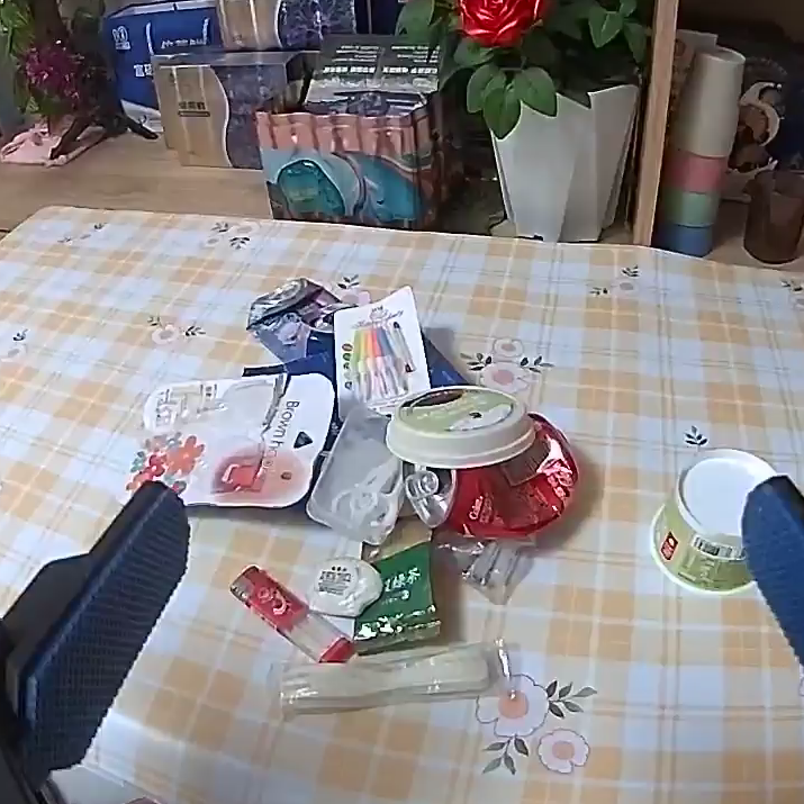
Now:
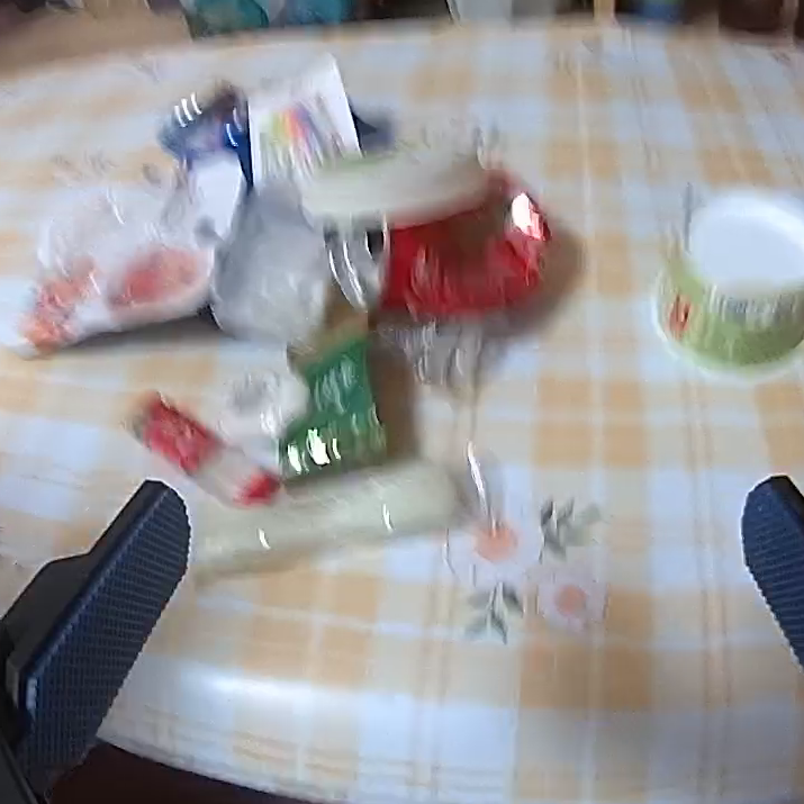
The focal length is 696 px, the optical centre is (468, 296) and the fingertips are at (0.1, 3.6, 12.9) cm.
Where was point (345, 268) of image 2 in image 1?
[417, 492]
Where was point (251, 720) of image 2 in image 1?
out of view
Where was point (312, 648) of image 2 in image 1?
[371, 770]
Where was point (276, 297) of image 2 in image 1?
[359, 505]
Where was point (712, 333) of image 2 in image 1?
[692, 564]
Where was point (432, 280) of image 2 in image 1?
[485, 511]
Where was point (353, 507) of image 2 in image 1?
[410, 672]
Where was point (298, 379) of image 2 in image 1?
[374, 571]
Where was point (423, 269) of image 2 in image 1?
[479, 503]
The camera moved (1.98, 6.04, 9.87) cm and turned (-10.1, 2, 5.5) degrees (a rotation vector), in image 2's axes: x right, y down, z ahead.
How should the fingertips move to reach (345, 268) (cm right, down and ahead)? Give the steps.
Match in image 1: (417, 492)
Lens distortion: too large to triangulate
Depth ≈ 31.2 cm
Right of the camera = (x - centre x) * depth / focal length = (345 - 468) * 31.2 / 696 = -5.5 cm
Down from the camera = (y - centre y) * depth / focal length = (268 - 296) * 31.2 / 696 = -1.3 cm
Offset = (right, down, depth) - fingertips = (-5.5, -1.3, 31.2) - (0.1, 3.6, 12.9) = (-5.6, -4.9, 18.3) cm
If I closed now, would that point be between the fingertips? no
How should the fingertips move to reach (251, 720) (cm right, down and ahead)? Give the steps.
Match in image 1: out of view, so can't triangulate
Depth ≈ 21.7 cm
Right of the camera ≈ -8.2 cm
Down from the camera ≈ 16.0 cm
Offset = (right, down, depth) - fingertips = (-8.2, 16.0, 21.7) - (0.1, 3.6, 12.9) = (-8.3, 12.4, 8.8) cm
If I closed now, would that point be between the fingertips? no
